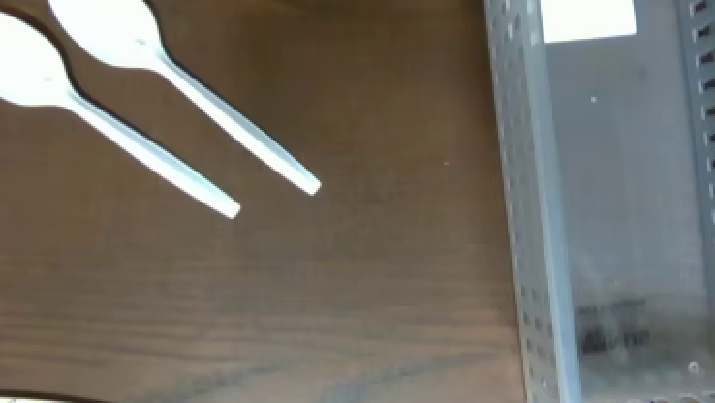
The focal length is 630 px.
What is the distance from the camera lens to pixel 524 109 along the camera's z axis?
0.273m

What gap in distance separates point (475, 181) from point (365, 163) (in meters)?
0.058

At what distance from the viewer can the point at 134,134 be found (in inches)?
12.53

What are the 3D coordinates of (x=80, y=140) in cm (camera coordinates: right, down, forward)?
(-14.1, -3.1, 31.7)

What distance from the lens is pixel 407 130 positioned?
330 millimetres

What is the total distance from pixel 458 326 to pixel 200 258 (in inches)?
5.39

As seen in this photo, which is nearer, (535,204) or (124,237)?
(535,204)

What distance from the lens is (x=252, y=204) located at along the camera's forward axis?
1.056ft

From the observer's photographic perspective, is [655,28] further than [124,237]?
Yes

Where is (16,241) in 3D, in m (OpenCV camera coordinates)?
(-0.173, 0.020, 0.312)

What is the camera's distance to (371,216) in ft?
1.069

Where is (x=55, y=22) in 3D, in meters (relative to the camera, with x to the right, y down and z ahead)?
(-0.155, -0.092, 0.319)

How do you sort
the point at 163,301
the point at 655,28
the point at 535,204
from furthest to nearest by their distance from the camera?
the point at 655,28 > the point at 163,301 > the point at 535,204

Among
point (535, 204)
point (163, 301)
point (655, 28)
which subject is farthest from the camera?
point (655, 28)

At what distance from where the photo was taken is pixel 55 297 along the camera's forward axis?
312 millimetres

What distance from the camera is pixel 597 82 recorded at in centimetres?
33.7

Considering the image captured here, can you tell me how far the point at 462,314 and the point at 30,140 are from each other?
238mm

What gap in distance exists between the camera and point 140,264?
1.037 ft

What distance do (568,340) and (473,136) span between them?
12.8cm

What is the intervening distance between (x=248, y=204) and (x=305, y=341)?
2.99 inches

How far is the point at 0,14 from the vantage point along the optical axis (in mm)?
313
